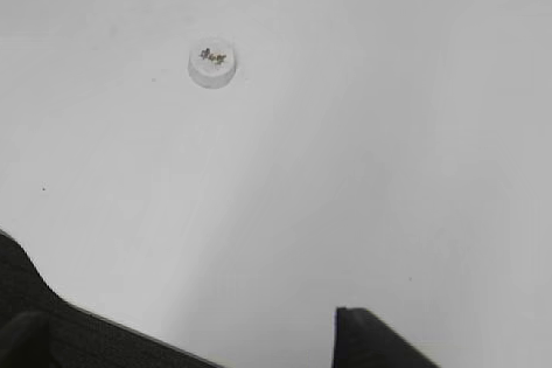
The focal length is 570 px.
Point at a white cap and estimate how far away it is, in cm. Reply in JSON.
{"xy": [212, 63], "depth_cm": 34.9}
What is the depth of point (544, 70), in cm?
36.1
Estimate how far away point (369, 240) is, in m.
0.33
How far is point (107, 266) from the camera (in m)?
0.32
